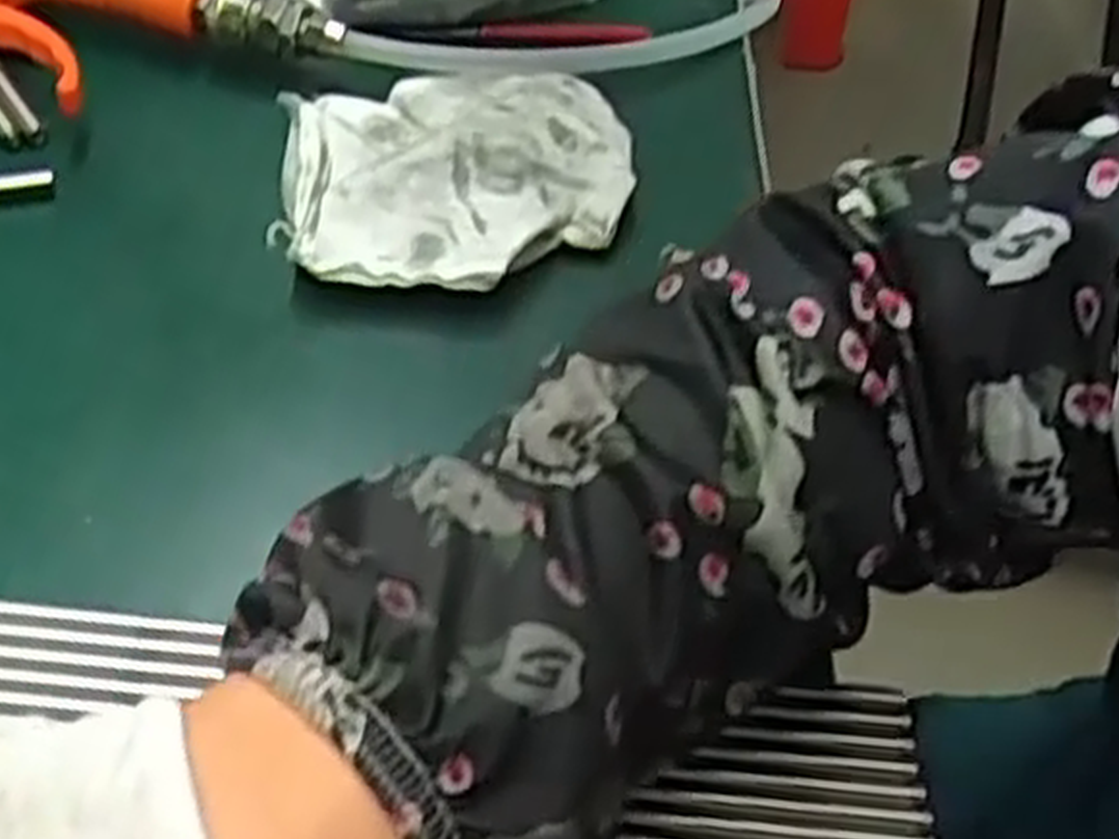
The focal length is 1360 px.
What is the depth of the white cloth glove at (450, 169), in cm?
43.4
